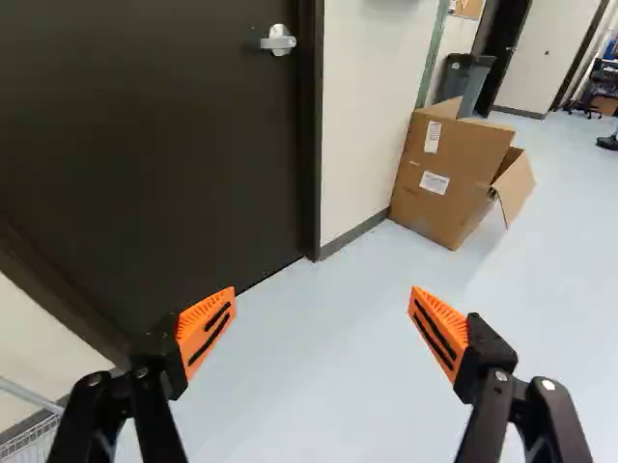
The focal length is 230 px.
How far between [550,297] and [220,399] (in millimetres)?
1578

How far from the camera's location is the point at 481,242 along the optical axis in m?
1.439

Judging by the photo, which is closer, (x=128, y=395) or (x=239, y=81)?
(x=128, y=395)

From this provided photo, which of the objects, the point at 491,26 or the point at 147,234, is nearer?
the point at 147,234

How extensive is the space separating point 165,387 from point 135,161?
0.727 m

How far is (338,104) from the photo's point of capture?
877mm

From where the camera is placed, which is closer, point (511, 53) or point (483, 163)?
point (483, 163)

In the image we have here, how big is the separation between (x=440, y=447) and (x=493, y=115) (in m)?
4.927

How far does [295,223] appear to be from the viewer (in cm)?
113.9

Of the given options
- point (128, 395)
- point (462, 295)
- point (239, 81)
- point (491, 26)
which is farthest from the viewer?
point (491, 26)

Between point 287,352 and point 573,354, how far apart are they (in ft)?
3.900

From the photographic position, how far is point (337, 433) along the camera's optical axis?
0.753 metres

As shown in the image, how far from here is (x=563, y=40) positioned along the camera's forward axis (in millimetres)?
2949

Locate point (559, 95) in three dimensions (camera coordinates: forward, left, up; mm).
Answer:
(3667, -4029, 2431)

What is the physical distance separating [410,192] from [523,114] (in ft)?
13.348

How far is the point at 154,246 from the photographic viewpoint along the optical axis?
2.467 feet

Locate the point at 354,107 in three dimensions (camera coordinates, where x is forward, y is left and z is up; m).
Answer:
(0.936, -0.149, 0.543)

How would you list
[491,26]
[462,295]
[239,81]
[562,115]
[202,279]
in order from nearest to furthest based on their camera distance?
[239,81], [202,279], [462,295], [491,26], [562,115]

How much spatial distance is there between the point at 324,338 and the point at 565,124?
5199mm

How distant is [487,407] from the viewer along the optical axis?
0.297 ft

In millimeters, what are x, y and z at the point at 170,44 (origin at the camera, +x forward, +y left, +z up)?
(554, 366, 484)

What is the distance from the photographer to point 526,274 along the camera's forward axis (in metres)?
1.242

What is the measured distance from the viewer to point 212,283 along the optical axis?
3.183 ft
